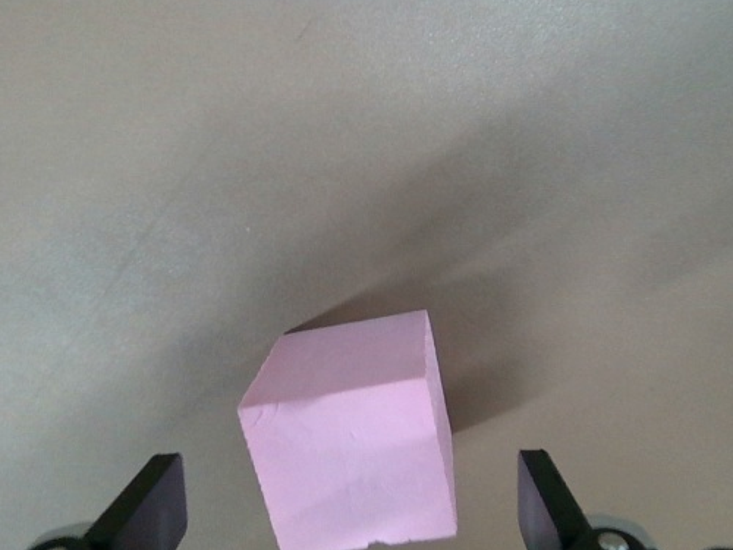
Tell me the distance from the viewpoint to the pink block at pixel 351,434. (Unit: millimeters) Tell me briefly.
Looks like 176 millimetres.

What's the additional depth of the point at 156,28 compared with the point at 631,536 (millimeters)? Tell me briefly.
105 millimetres farther.

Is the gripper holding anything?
No, its open fingers don't appear to be touching anything.

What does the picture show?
A pink block sits on a plain greyish-beige surface, with two dark gripper fingers at the bottom edge.

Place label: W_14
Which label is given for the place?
W_14

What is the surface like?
Plain, smooth, greyish-beige

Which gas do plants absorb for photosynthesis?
Carbon dioxide

